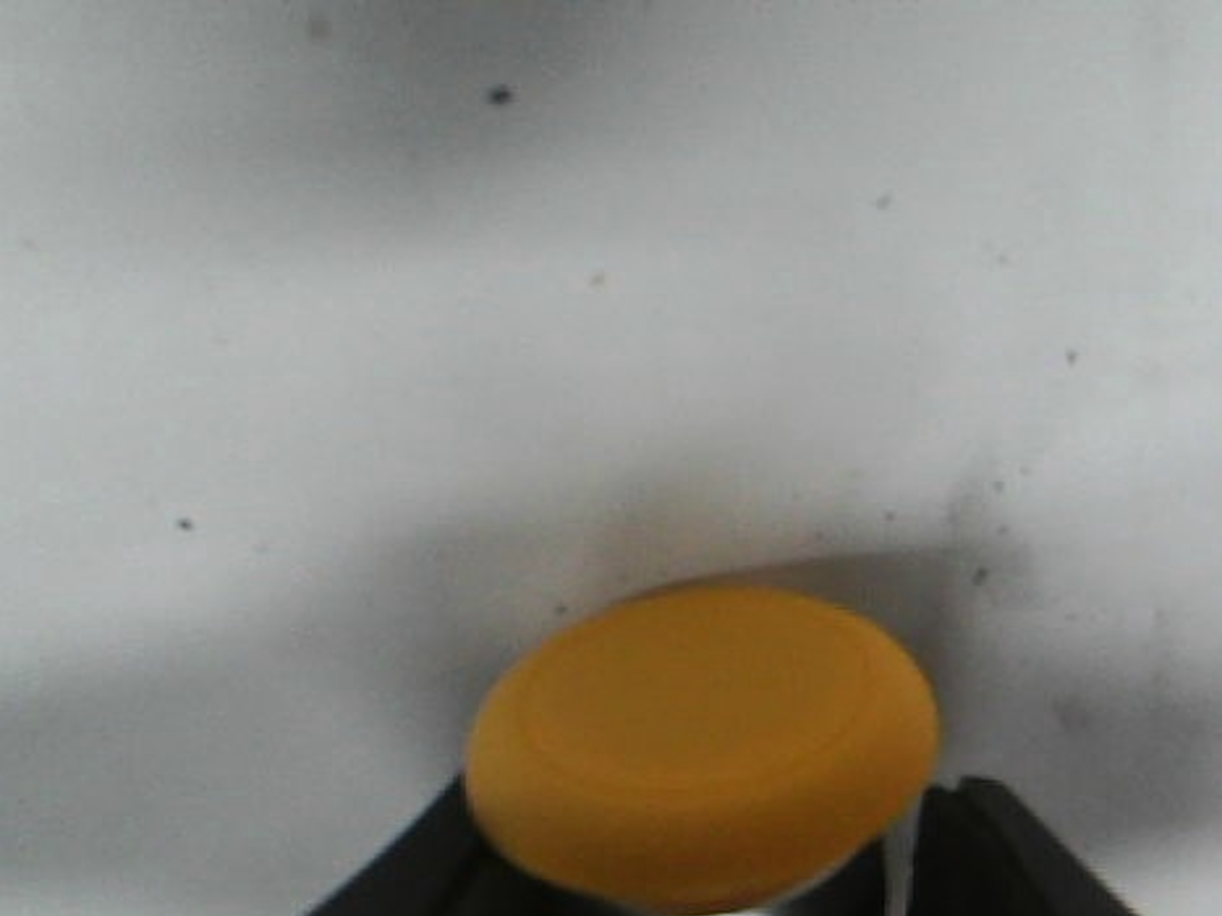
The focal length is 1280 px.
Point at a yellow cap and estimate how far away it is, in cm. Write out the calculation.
Pixel: (707, 744)
Opposite edges: (501, 848), (901, 648)
Span in pixels = √((901 − 501)² + (848 − 648)²) = 447 px
True span ≈ 3.7 cm
Depth = focal length × true span / span in pixels = 1280 × 3.7 / 447 = 10.6 cm
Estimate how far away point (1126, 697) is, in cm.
13.4
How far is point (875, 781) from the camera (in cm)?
10.1
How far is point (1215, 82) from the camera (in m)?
0.111
